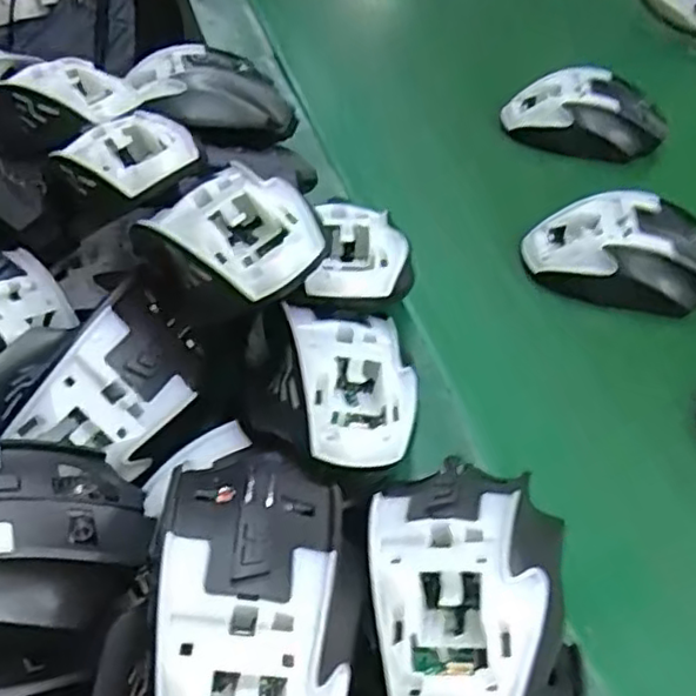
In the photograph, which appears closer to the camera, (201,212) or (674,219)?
(201,212)

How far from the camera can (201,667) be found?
0.666 ft

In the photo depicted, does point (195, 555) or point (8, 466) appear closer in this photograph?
point (195, 555)

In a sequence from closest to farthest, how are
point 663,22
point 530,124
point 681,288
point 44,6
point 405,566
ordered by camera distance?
point 405,566 → point 681,288 → point 530,124 → point 663,22 → point 44,6

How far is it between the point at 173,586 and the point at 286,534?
3.8cm

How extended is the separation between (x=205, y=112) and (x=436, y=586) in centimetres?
32.2

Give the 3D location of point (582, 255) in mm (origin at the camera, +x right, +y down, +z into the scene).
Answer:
(134, -53, 426)

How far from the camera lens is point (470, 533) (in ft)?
0.818

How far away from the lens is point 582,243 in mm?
429

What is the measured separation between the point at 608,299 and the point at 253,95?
0.814 feet

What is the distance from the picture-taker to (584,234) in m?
0.432

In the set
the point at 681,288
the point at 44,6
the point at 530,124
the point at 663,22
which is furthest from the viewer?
the point at 44,6

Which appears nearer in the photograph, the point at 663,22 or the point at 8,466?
the point at 8,466

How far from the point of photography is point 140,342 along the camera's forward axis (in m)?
0.305

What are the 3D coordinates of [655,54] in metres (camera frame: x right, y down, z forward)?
(0.308, -0.293, 0.744)

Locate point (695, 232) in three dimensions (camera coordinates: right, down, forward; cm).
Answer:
(20.3, -6.8, 43.5)

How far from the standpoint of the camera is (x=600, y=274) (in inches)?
16.53

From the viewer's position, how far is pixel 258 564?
21.8cm

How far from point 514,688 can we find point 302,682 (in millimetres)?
63

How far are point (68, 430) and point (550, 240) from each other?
0.976 ft

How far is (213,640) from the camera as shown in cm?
20.8

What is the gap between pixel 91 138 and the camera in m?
0.344

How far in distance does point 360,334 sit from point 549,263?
0.165 m
